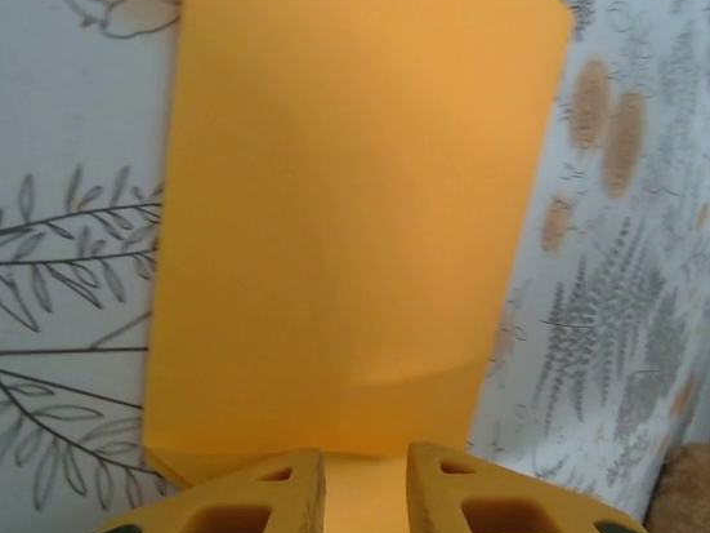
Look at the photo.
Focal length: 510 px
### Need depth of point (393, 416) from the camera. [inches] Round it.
5

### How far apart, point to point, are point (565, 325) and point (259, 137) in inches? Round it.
6

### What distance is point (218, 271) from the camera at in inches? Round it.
3

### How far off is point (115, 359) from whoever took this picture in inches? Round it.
3

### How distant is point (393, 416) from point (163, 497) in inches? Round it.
2

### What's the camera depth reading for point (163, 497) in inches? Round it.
3

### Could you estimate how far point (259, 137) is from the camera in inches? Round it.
3

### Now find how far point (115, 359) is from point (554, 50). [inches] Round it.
5

